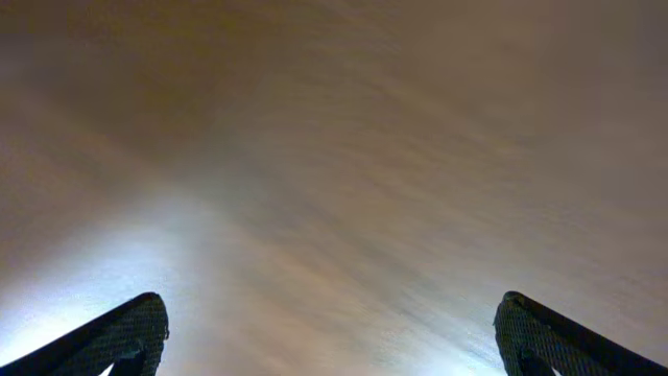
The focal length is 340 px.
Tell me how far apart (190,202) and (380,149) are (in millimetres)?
158

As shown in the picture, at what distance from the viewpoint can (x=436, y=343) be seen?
0.27 meters

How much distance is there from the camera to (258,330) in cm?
28.9

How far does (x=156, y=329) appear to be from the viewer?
90 mm

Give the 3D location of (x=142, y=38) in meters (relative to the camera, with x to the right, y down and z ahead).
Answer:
(-0.145, -0.114, 0.253)

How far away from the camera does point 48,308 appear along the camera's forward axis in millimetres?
317

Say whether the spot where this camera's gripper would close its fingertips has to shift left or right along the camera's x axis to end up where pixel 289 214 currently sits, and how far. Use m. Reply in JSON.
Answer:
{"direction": "left", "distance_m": 0.035}

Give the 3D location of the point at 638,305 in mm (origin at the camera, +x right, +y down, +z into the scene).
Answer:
(220, 85, 244)

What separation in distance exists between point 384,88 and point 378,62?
1.8 centimetres

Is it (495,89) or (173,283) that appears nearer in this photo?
(495,89)

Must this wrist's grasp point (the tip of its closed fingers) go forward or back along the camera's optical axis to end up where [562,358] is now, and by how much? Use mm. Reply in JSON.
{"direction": "back", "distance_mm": 26}

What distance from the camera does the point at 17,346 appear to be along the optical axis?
1.087ft

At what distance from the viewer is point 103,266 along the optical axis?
29.8 cm

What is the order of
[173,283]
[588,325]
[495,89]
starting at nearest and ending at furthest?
1. [495,89]
2. [588,325]
3. [173,283]

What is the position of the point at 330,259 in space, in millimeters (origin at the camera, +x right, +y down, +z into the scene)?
(-4, 55, 267)

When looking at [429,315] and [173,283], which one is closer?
[429,315]

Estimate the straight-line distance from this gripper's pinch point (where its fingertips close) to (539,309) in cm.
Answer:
5.2

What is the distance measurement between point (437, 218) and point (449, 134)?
0.06 meters

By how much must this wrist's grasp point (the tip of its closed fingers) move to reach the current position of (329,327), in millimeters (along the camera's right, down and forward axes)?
(-4, 81, 184)

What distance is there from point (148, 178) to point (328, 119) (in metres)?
0.15

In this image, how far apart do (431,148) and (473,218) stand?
60 mm

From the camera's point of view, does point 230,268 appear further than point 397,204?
Yes

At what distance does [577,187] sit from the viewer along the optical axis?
0.23 m

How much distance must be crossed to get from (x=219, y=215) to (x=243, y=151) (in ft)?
0.18

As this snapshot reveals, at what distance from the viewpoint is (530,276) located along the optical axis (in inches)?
9.82

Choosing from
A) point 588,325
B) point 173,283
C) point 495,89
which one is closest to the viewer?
point 495,89

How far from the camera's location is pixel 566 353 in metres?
0.07
